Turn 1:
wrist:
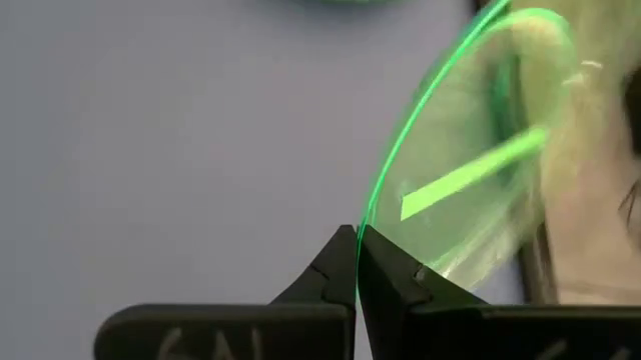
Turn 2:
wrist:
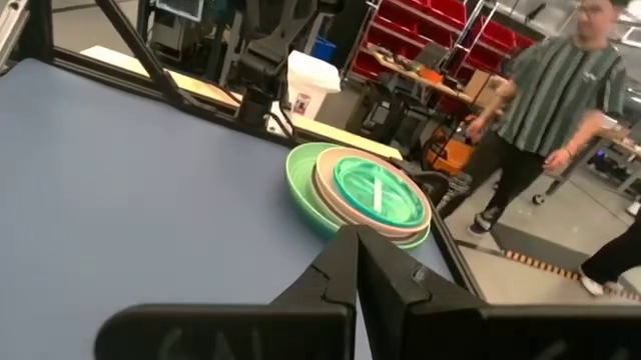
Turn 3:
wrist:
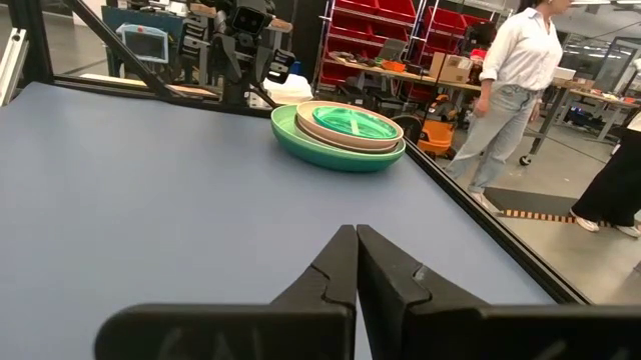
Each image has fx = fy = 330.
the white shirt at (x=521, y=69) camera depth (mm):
1839
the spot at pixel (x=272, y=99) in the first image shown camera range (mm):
282
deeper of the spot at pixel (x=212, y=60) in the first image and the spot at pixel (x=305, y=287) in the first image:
spot at pixel (x=212, y=60) in the first image
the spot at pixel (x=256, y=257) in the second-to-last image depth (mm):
378
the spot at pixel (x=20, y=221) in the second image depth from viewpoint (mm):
303
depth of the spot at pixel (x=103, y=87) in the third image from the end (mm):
239
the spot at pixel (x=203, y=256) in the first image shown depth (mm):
260
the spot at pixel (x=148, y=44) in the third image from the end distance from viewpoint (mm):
250
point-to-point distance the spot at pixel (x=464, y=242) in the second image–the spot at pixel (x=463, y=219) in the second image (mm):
326
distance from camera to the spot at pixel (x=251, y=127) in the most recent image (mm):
631
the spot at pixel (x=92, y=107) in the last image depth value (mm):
559
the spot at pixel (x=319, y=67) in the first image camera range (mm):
298
